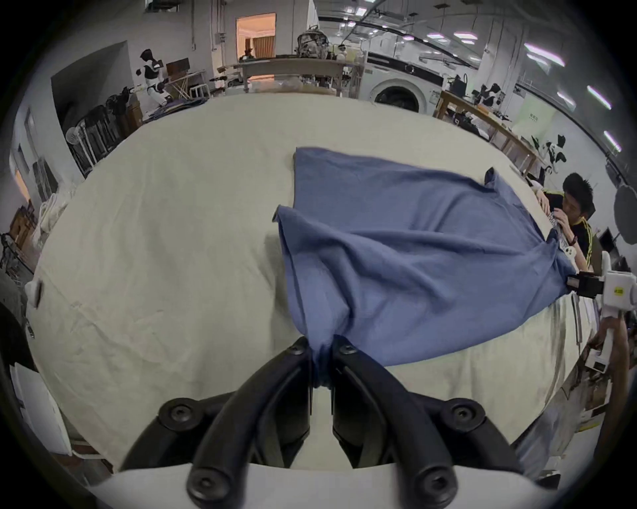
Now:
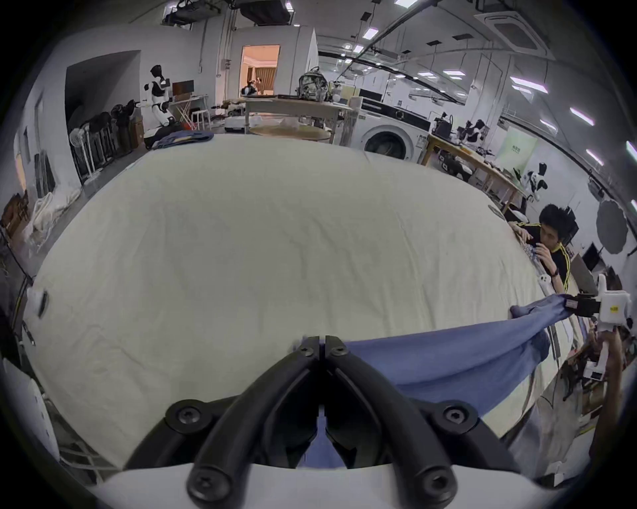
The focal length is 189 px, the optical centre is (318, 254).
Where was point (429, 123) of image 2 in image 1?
[442, 78]
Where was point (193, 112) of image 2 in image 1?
[191, 88]
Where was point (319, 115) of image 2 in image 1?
[323, 74]
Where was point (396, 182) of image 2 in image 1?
[410, 130]
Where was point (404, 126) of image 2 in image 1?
[416, 80]
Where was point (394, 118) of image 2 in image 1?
[404, 72]
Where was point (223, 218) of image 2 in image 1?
[207, 169]
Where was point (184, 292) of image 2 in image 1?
[157, 252]
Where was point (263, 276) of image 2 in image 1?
[245, 224]
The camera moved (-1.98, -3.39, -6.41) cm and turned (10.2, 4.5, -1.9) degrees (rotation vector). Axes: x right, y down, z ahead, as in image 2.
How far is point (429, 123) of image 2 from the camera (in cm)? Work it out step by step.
Match in image 1: (442, 78)
Lens distortion: too large to triangulate
Estimated depth ≈ 108.1 cm
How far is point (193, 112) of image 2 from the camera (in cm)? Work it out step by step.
Match in image 1: (191, 88)
Lens distortion: too large to triangulate
Estimated depth ≈ 254.2 cm
